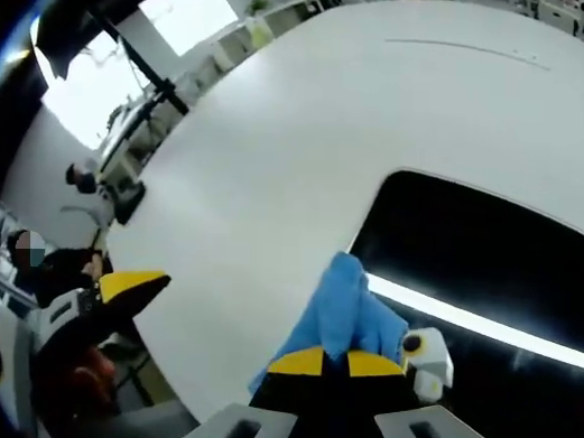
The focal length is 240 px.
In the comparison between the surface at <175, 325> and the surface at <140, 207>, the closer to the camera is the surface at <175, 325>.
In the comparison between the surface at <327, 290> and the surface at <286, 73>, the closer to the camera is the surface at <327, 290>.
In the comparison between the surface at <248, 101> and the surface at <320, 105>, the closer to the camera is the surface at <320, 105>.
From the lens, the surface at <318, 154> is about 21.8 centimeters away.
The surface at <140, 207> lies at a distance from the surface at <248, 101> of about 27.2 centimeters.
